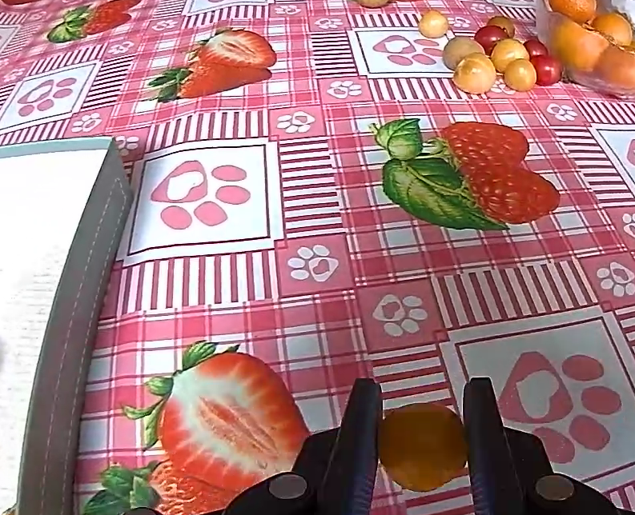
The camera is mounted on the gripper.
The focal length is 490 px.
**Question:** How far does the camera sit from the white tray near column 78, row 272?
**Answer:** In this image, the depth of the white tray near column 78, row 272 is roughly 16.6 cm.

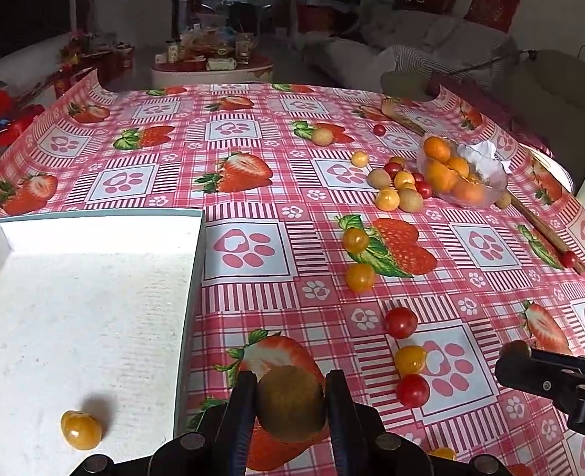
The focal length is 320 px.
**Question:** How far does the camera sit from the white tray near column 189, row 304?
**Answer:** In this image, the depth of the white tray near column 189, row 304 is roughly 17.5 cm.

